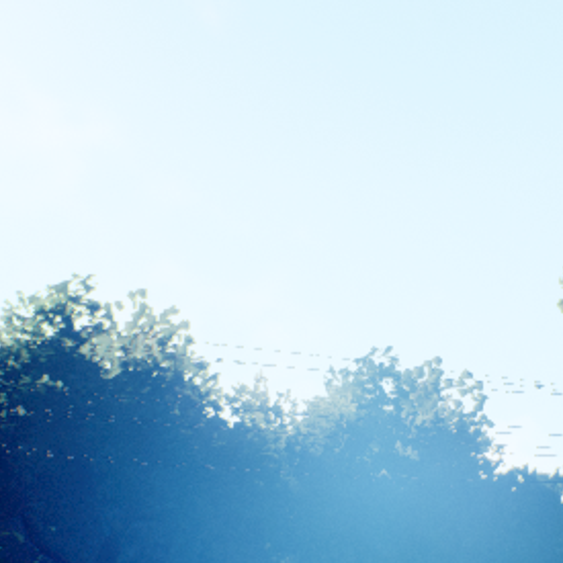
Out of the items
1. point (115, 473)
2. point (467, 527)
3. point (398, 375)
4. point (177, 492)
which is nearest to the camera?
point (177, 492)

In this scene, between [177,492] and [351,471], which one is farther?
[351,471]

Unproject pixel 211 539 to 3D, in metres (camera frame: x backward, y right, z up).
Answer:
(-50.31, -5.55, -20.79)

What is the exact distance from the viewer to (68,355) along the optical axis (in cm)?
5165

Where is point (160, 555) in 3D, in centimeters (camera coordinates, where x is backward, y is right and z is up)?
(-4958, -939, -2166)

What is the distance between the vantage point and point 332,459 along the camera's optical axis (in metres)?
61.0

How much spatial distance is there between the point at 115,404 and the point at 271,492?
52.6ft

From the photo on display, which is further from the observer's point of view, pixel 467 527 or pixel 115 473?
pixel 467 527

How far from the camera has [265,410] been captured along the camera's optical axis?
2705 inches

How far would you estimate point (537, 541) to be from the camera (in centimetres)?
5430

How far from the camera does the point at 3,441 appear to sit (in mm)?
48746

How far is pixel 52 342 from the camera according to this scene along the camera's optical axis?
5335 cm

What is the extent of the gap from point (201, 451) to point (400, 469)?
19.7 m

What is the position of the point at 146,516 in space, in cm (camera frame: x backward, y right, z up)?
(-5161, -1071, -1917)

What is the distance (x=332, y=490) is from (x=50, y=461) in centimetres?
2560

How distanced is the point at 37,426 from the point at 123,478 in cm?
670

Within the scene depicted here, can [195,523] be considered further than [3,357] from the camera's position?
No

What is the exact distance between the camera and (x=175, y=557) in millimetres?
54155

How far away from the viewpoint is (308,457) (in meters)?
65.8

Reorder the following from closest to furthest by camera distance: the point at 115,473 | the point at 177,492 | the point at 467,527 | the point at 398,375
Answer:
the point at 177,492 → the point at 115,473 → the point at 467,527 → the point at 398,375

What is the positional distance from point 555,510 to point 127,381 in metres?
37.2

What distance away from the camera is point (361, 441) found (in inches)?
2486

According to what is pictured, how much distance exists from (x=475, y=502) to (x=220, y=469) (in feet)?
84.2
